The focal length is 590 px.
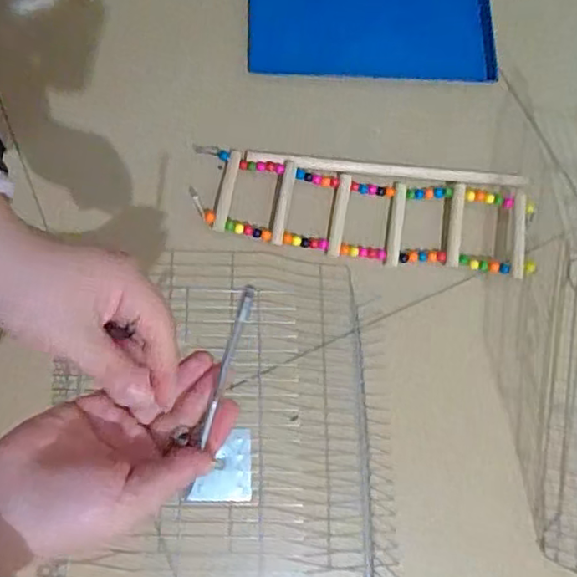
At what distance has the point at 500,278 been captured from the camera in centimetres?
72.0

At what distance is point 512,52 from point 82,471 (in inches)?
48.21

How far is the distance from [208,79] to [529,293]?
0.452 meters

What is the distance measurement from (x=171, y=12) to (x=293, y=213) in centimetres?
30.7

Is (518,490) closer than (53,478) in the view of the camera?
No

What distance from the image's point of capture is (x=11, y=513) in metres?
0.281

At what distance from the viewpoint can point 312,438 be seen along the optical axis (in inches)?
21.59

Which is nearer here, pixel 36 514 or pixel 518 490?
pixel 36 514

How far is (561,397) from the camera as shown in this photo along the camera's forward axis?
27.90 inches

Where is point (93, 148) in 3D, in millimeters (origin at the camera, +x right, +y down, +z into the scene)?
(-237, -170, 669)

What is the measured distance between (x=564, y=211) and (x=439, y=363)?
23.7 cm

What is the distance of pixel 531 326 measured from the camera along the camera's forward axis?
717 millimetres

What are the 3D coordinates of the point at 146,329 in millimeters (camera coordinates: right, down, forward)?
(-76, 19, 310)

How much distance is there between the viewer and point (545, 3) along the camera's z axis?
1.144 m

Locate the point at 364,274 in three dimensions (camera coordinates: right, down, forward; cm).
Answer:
(8.0, -2.2, 69.3)

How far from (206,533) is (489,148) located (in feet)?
1.773

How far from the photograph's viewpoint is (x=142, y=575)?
63.7cm

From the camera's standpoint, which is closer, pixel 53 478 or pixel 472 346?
pixel 53 478

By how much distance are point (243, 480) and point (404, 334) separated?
294 mm

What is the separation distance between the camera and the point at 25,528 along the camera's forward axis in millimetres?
282

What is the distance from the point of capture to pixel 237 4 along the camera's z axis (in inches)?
27.72
